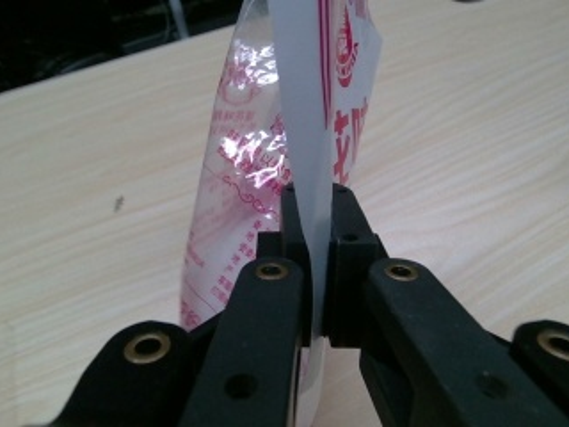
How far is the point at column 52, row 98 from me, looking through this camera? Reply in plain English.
Approximately 38.3 cm.

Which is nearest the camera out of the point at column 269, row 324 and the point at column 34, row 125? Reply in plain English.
The point at column 269, row 324 sits closer.

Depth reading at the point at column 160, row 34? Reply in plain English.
Maybe 162.7 cm.

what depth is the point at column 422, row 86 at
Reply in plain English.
The depth is 35.0 cm.

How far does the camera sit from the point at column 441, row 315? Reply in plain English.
Its depth is about 6.2 cm.

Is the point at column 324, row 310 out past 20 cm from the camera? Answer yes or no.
no

